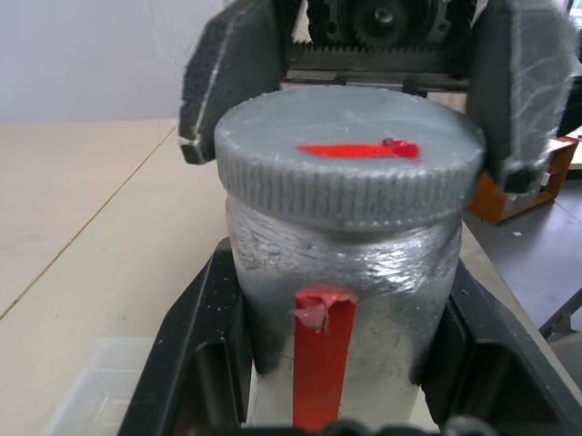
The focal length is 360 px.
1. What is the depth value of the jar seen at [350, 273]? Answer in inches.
roughly 2.2in
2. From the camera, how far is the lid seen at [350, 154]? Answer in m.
roughly 0.053m
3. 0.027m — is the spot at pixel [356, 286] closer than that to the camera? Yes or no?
no
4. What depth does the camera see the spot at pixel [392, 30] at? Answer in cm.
roughly 10.0cm
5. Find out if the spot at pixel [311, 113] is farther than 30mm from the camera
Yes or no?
yes
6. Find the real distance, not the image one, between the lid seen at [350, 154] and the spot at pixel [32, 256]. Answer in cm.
roughly 37.4cm
